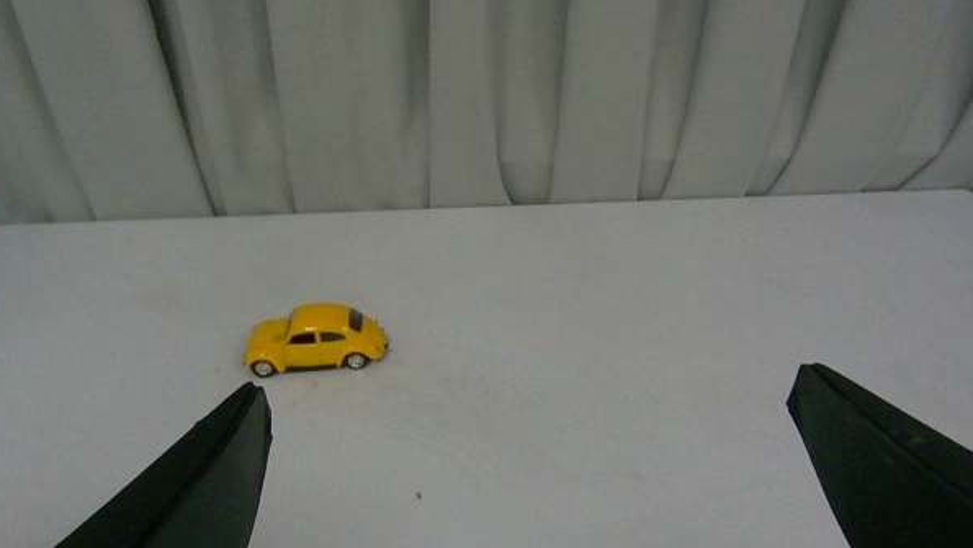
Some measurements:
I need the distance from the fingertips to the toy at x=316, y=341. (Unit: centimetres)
37.4 cm
